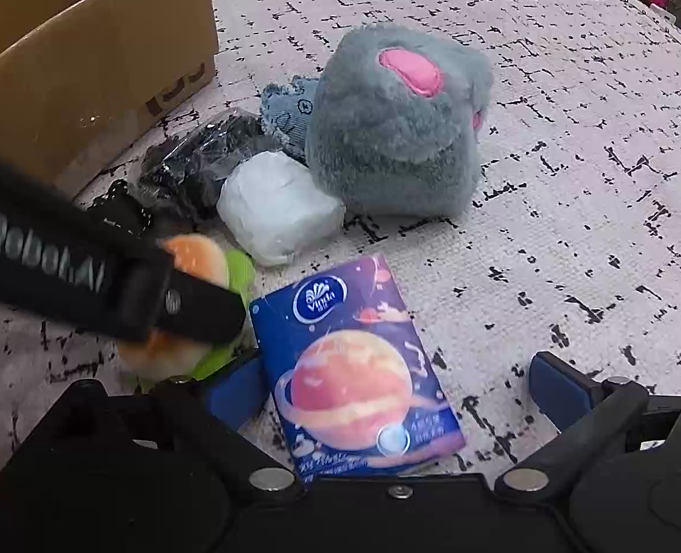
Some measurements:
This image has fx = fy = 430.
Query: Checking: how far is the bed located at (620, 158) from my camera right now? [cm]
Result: 22.1 centimeters or so.
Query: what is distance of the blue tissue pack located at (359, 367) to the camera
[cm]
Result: About 13.0 centimeters from the camera.
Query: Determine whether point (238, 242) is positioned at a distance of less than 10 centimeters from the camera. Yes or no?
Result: No.
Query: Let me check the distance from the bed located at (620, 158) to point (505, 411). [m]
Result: Approximately 0.184 meters.
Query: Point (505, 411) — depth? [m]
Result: I'd say 0.141 meters.
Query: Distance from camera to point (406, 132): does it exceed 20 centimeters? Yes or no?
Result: No.
